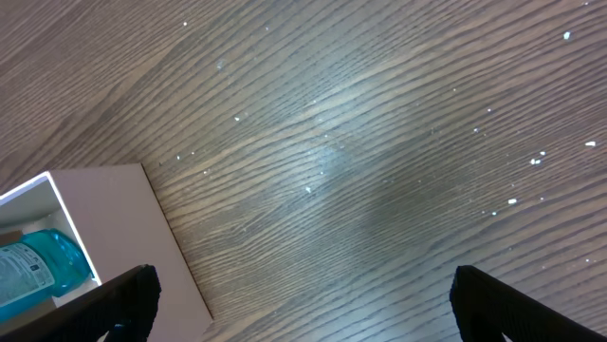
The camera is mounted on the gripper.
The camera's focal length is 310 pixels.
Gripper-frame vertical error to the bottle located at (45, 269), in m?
0.150 m down.
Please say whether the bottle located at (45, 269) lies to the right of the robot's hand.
No.
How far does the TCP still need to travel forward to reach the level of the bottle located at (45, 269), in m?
0.167 m.
